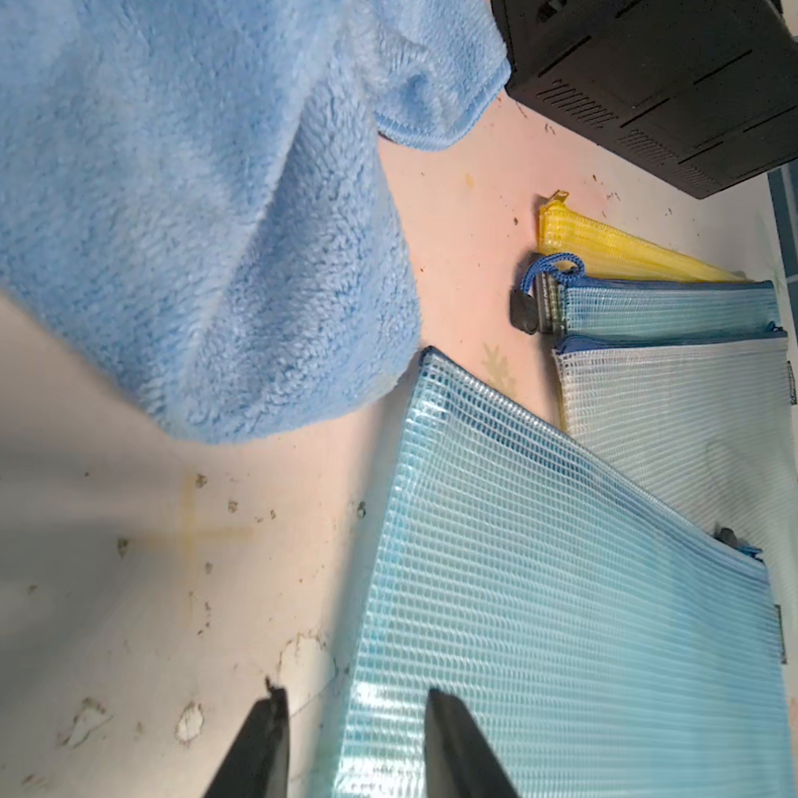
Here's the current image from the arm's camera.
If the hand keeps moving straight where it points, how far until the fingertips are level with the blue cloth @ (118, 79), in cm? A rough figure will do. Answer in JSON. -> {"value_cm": 6}
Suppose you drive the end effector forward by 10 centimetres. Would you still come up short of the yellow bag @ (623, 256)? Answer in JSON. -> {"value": true}
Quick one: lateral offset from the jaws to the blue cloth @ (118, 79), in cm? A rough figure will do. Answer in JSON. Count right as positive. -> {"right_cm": -5}
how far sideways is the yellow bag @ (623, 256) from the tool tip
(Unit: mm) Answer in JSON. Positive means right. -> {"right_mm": 148}
